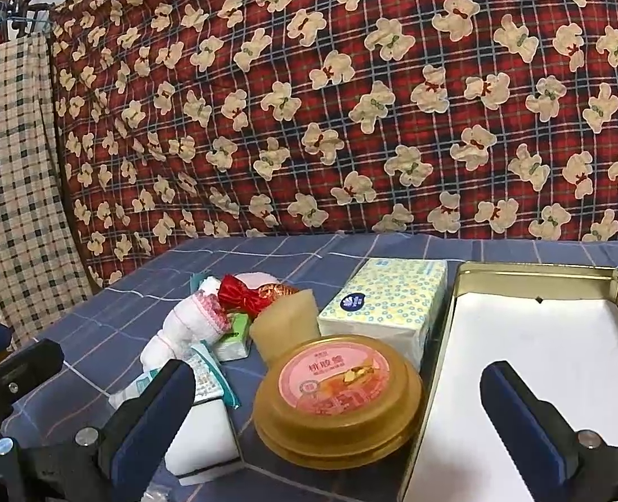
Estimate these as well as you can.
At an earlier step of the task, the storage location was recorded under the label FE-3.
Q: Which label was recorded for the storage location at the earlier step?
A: The label recorded for the storage location was FE-3.
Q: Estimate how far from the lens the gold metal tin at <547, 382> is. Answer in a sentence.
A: It's 21.3 centimeters away.
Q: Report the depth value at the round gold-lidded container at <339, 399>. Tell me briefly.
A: 19.7 centimeters.
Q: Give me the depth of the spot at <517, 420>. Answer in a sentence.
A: I'd say 7.3 centimeters.
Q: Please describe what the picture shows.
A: A robotic gripper is positioned before a cluster of assorted items, including a round golden container and a patterned box, beside a white-surfaced tray on a blue checked cloth, with a red plaid fabric bearing teddy bear figures behind them.
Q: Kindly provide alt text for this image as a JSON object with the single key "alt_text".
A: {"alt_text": "Assorted household items beside a gold-rimmed white tray on a blue checked cloth, in front of red plaid fabric with teddy bears"}
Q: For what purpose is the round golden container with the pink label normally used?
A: Holding a packaged product
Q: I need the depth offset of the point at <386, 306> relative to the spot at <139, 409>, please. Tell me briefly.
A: 20.7 centimeters behind.
